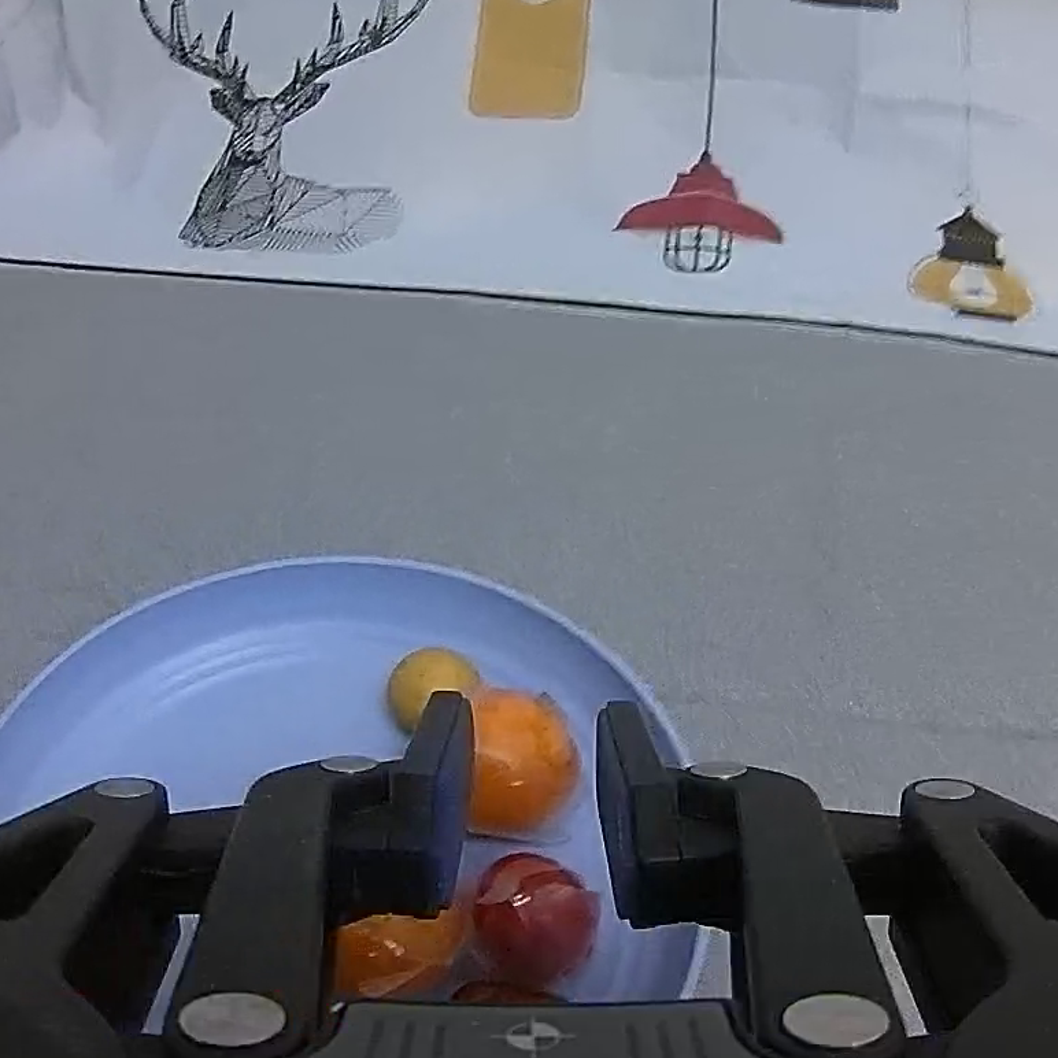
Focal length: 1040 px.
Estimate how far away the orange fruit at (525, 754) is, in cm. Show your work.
Physical size ≈ 3.6 cm
Edges: (524, 832), (526, 694)
Apparent size = √((526 − 524)² + (832 − 694)²) = 138 px
Distance = focal length × physical size / apparent size = 1040 × 3.6 / 138 = 27.1 cm
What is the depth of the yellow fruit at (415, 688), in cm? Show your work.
Physical size ≈ 2.6 cm
Edges: (389, 708), (462, 656)
Apparent size = √((462 − 389)² + (708 − 656)²) = 90 px
Distance = focal length × physical size / apparent size = 1040 × 2.6 / 90 = 30.0 cm
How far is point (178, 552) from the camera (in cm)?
35.0
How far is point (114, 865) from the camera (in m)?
0.078
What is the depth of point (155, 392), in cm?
42.4
